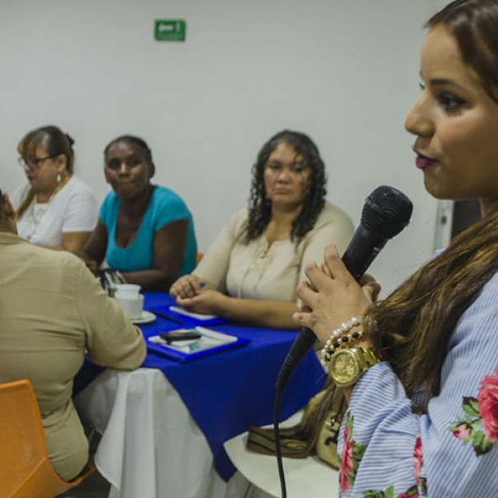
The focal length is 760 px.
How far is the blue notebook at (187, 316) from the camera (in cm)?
243.8
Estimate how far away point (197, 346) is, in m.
2.082
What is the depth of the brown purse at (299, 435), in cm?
205.3
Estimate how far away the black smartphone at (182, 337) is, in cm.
212.7
